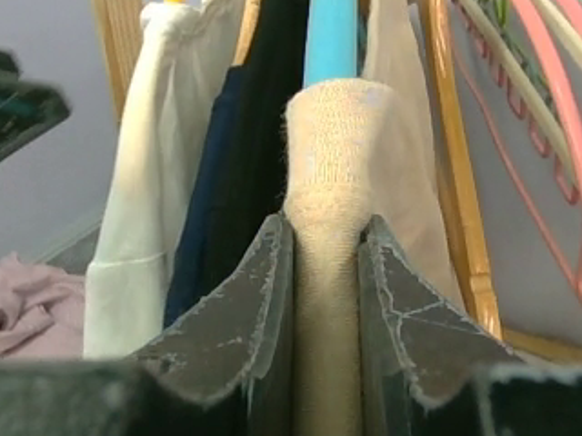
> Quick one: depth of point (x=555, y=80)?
36.3 cm.
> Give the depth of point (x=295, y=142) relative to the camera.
14.2 cm.
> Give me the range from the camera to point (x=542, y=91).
46.7 cm.
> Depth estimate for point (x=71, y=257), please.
100.8 cm.
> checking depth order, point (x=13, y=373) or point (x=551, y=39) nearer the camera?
Point (x=13, y=373).
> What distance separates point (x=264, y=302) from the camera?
9.9 cm.
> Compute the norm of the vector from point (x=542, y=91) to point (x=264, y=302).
41.9 cm.
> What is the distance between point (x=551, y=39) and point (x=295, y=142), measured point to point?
30.2 cm.
